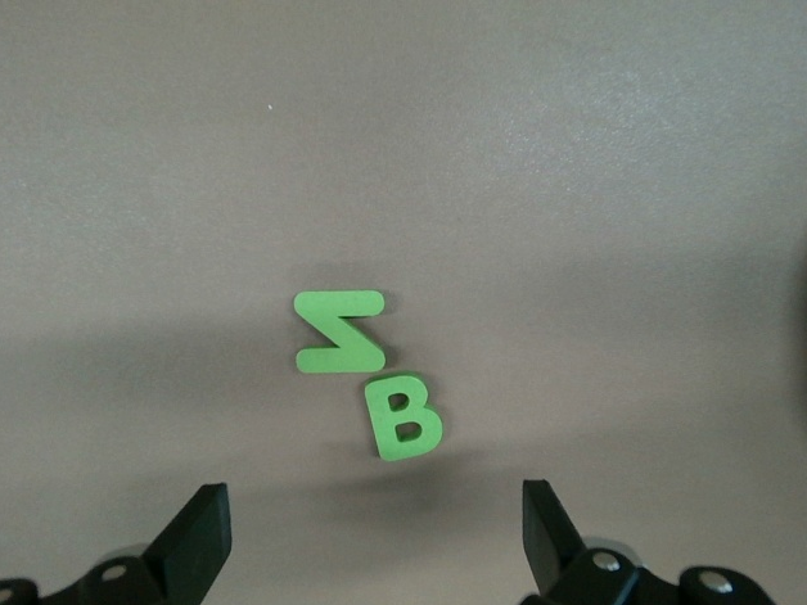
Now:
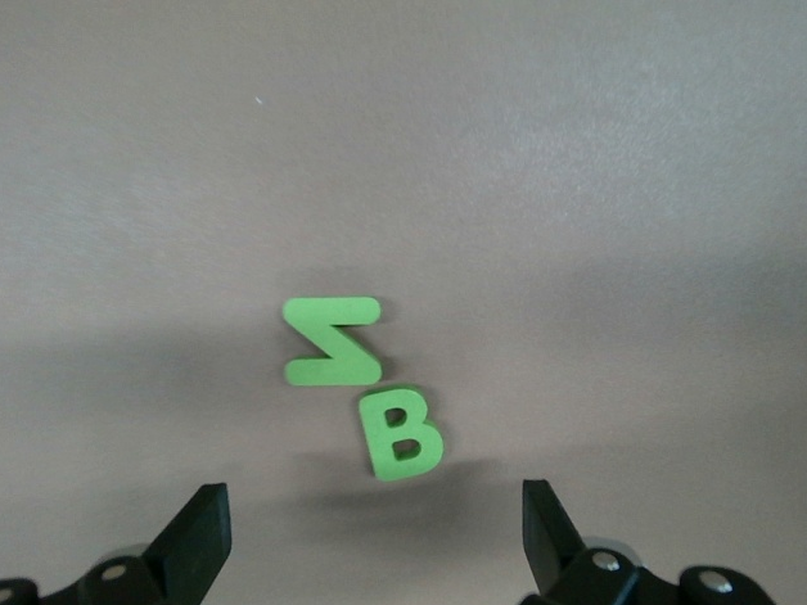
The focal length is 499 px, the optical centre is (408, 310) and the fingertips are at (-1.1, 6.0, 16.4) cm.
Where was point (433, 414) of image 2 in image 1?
[433, 399]
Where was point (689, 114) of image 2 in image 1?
[670, 121]
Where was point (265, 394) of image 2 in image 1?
[276, 381]
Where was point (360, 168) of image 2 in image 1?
[365, 171]
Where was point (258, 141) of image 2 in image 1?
[270, 145]
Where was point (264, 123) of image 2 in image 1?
[274, 128]
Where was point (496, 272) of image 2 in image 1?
[492, 267]
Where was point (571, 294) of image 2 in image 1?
[561, 288]
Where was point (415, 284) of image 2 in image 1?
[416, 278]
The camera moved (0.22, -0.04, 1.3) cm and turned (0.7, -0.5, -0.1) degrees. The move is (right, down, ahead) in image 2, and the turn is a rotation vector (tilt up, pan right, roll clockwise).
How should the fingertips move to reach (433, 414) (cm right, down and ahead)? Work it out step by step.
In image 1: (433, 399)
Lens distortion: small
With the camera's turn undone = (433, 399) rotated by (-0.7, 0.5, 0.1) degrees = (437, 405)
Disparity in y = 405 - 414 = -9 px, too small to triangulate
Estimated depth ≈ 17.7 cm
Right of the camera = (x - centre x) * depth / focal length = (433 - 408) * 17.7 / 499 = 0.9 cm
Down from the camera = (y - centre y) * depth / focal length = (414 - 310) * 17.7 / 499 = 3.7 cm
From the fingertips = (right, down, depth) - fingertips = (0.9, 3.7, 17.7) - (-1.1, 6.0, 16.4) = (2.0, -2.3, 1.3) cm
Would closing now pinch that exact spot? no
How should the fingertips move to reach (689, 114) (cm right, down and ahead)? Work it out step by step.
In image 1: (670, 121)
Lens distortion: small
With the camera's turn undone = (670, 121) rotated by (-0.7, 0.5, 0.1) degrees = (675, 128)
Disparity in x = 675 - 689 = -14 px
Pixels from centre = 675 - 408 = 267 px
Depth = (focal length * move right - pixels from centre * move ahead) / disparity = (499 * 0.22 - 267 * 1.3) / (-14) = (109.78 - 347.1) / (-14) = -237.32 / (-14) = 17.0 cm
Right of the camera = (x - centre x) * depth / focal length = (689 - 408) * 17.0 / 499 = 9.6 cm
Down from the camera = (y - centre y) * depth / focal length = (114 - 310) * 17.0 / 499 = -6.7 cm
From the fingertips = (right, down, depth) - fingertips = (9.6, -6.7, 17.0) - (-1.1, 6.0, 16.4) = (10.7, -12.7, 0.6) cm
Would closing now pinch that exact spot? no
